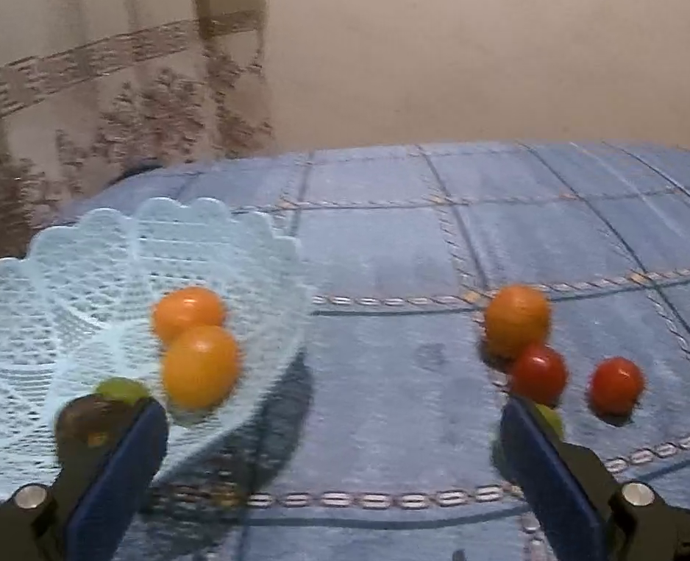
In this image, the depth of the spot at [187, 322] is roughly 22.1 centimeters.
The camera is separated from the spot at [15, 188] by 35.5 centimeters.
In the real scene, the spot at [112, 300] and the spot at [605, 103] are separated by 123.5 centimeters, point to point.
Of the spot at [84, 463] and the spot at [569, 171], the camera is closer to the spot at [84, 463].
